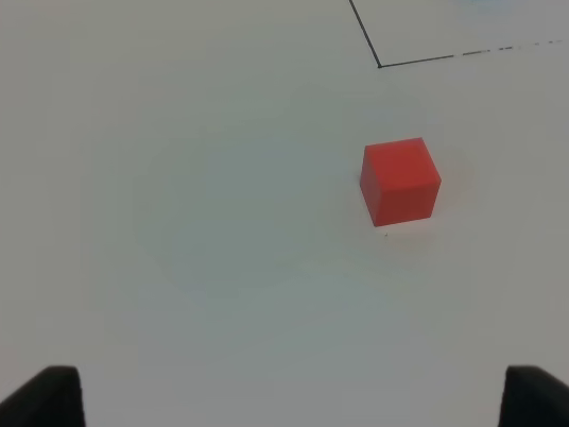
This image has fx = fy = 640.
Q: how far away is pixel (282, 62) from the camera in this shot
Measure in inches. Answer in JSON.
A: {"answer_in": 23.1}
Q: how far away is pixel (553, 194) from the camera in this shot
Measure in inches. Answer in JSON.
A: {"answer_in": 18.3}
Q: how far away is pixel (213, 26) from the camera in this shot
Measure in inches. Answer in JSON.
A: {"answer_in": 24.8}
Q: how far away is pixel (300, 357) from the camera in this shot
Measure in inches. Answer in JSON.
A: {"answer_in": 15.1}
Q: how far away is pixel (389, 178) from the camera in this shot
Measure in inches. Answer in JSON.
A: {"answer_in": 16.9}
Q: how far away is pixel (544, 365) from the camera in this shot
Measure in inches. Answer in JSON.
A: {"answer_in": 14.8}
